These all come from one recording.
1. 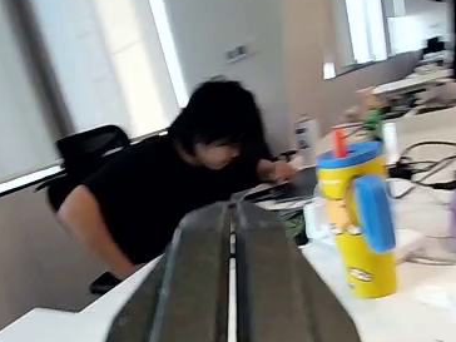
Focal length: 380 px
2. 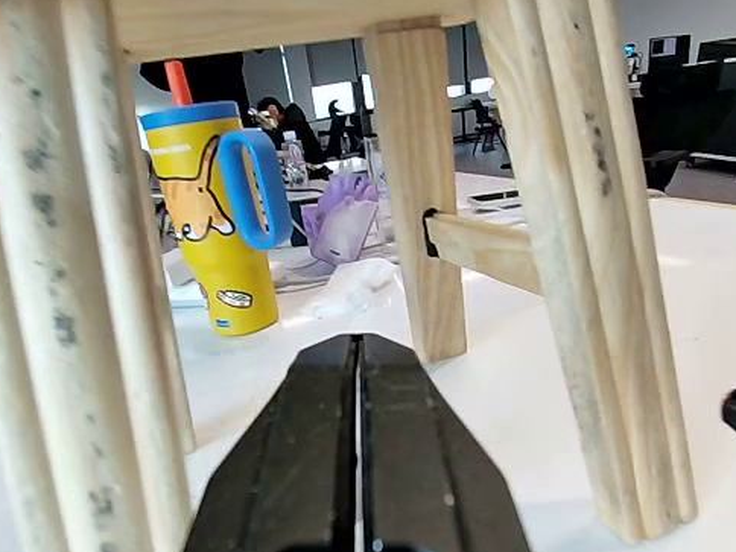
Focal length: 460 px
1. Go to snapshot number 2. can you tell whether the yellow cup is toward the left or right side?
left
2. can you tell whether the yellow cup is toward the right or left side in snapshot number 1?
right
